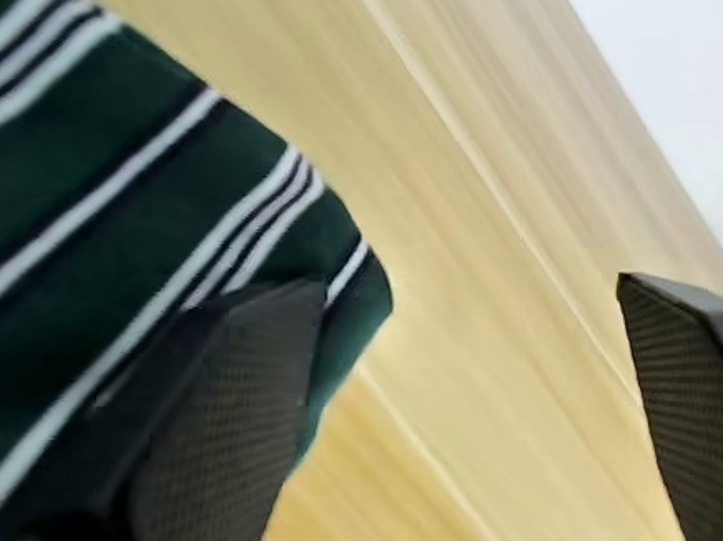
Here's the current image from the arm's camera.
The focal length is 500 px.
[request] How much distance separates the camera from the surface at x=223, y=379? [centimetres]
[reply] Around 7 cm.
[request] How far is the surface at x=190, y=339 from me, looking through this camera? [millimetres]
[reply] Somewhere near 69 mm.
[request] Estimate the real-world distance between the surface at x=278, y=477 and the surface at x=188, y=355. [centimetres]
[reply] Close to 3 cm.
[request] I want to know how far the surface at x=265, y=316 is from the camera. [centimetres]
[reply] It's 8 cm away.
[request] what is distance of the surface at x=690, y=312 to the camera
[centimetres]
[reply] I'd estimate 7 cm.
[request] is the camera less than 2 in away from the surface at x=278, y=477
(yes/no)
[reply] no
